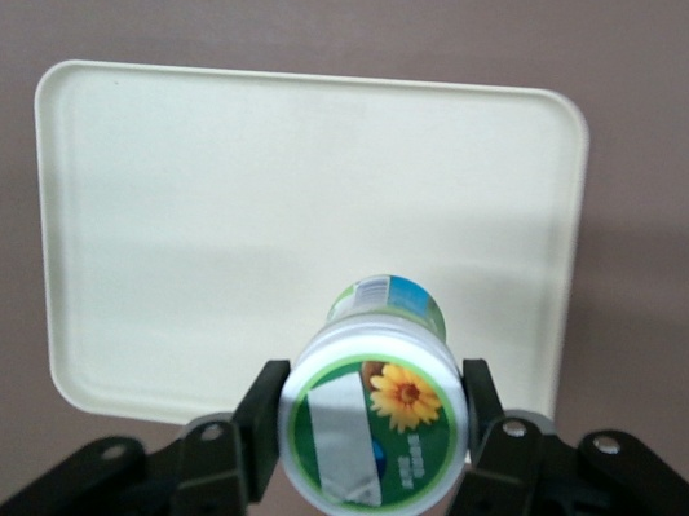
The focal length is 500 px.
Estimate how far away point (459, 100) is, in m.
0.332
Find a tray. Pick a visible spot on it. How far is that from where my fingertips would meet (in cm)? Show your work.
Where the fingertips would meet: at (378, 377), depth ≈ 15.5 cm
Tray: at (217, 199), depth ≈ 35.9 cm
Ahead = object depth - fingertip depth = 35.9 - 15.5 = 20.4 cm
Right of the fingertips ≈ -12.9 cm
Down from the fingertips ≈ -5.8 cm
Total distance = √(ahead² + right² + down²) = √(20.4² + (-12.9)² + (-5.8)²) = 24.8 cm
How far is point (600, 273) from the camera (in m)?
0.344
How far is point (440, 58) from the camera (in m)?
0.330
